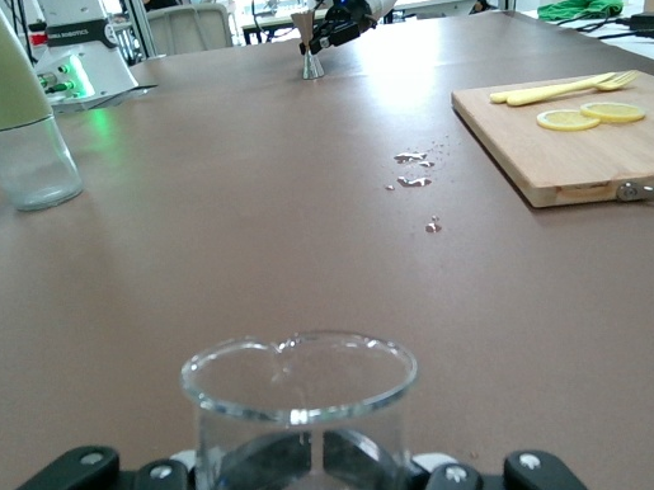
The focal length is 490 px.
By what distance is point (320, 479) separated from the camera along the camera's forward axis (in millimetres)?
102

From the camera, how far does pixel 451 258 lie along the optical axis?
1.036ft

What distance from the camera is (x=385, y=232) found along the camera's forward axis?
360 millimetres

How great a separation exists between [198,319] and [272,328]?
50 mm

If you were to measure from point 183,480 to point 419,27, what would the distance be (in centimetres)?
153.0

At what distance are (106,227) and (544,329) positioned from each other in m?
0.37

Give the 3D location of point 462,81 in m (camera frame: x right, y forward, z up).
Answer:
(0.212, 0.753, 0.253)

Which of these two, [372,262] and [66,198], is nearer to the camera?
[372,262]

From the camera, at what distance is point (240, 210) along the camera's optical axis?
1.430 feet

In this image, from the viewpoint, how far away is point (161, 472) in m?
0.11

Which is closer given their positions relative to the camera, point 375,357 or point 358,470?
point 358,470

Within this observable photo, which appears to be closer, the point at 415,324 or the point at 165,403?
the point at 165,403

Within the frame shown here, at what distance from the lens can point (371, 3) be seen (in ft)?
2.96

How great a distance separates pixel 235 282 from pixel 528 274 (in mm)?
186

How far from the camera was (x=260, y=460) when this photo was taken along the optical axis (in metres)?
0.11

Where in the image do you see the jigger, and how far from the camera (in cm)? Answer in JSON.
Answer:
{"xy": [313, 65], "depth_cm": 93.0}

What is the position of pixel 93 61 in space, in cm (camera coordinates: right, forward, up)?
(-46.2, 100.1, 36.4)

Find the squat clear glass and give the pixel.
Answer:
[297,433]

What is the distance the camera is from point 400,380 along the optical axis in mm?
182
